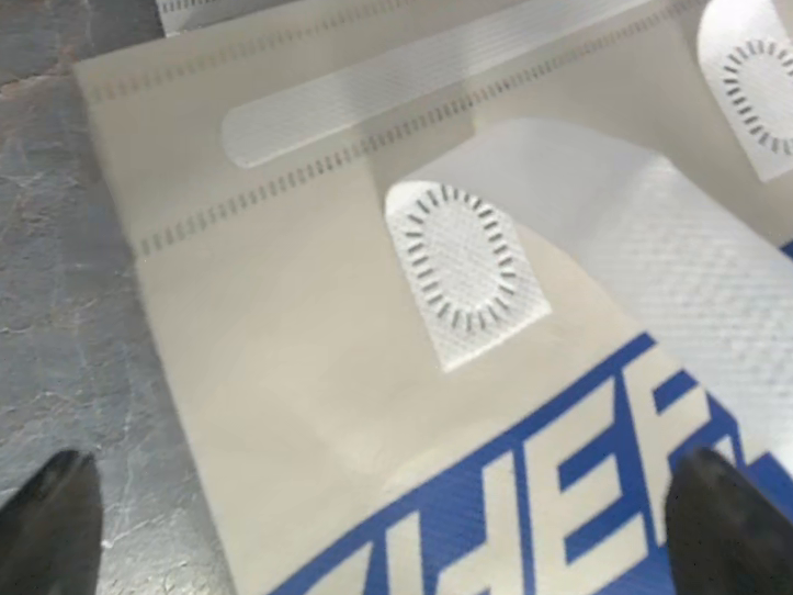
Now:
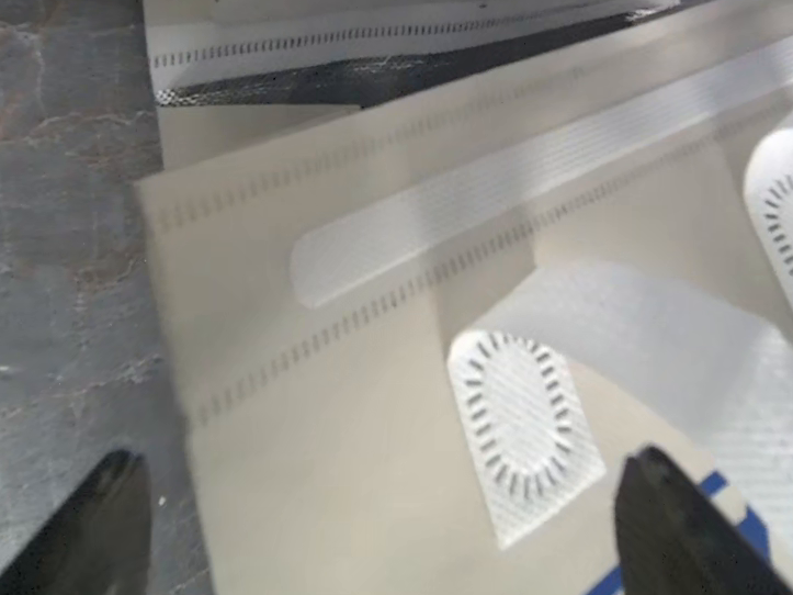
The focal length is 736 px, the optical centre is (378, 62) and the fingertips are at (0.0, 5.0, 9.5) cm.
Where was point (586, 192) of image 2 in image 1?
[530, 68]
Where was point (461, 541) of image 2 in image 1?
[404, 364]
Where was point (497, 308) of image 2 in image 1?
[425, 166]
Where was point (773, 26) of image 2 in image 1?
out of view
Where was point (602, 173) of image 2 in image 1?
[547, 50]
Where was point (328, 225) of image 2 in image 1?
[260, 99]
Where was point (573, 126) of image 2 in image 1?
[513, 9]
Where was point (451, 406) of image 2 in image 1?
[391, 253]
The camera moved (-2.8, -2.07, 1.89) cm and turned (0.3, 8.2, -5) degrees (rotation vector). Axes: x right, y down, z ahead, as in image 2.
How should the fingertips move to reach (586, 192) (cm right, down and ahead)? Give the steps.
In image 1: (530, 68)
Lens distortion: small
With the camera's turn undone = (530, 68) rotated by (-0.3, -8.2, 5) degrees = (422, 80)
Shift in x = 422 - 586 = -164 px
Pixels from centre = 422 - 378 = 44 px
Depth = (focal length * move right - pixels from centre * move ahead) / shift = (736 * (-2.8) - 44 * 1.89) / (-164) = (-2060.8 - 83.16) / (-164) = -2143.96 / (-164) = 13.1 cm
Right of the camera ~ 3.7 cm
Down from the camera ~ 2.1 cm
From the fingertips = (right, down, depth) - fingertips = (3.7, 2.1, 13.1) - (0.0, 5.0, 9.5) = (3.7, -2.9, 3.6) cm
Would the fingertips close on that exact spot? no
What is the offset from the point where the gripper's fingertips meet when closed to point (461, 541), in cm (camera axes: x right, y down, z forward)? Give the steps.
In image 1: (404, 364)
Lens distortion: small
With the camera's turn undone = (404, 364) rotated by (-0.3, -8.2, 5) degrees = (271, 367)
Shift in x = 271 - 461 = -190 px
Pixels from centre = 271 - 378 = -107 px
Depth = (focal length * move right - pixels from centre * move ahead) / shift = (736 * (-2.8) - (-107) * 1.89) / (-190) = (-2060.8 - (-202.23)) / (-190) = -1858.57 / (-190) = 9.8 cm
Right of the camera ~ 1.1 cm
Down from the camera ~ 6.0 cm
From the fingertips = (right, down, depth) - fingertips = (1.1, 6.0, 9.8) - (0.0, 5.0, 9.5) = (1.1, 1.0, 0.3) cm
Would the fingertips close on that exact spot? yes
